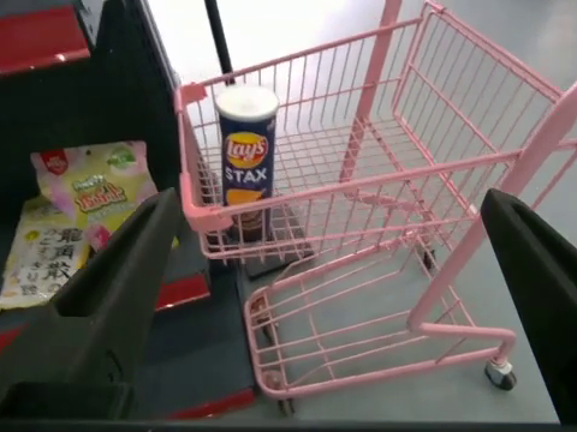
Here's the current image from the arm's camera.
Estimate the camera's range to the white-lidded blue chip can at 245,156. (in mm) 440 mm.
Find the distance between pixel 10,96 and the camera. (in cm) 65.7 cm.
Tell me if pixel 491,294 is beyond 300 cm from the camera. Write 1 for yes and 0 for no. 0
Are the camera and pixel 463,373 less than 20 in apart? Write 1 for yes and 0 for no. 0
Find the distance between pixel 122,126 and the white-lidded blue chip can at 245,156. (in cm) 41.9 cm.
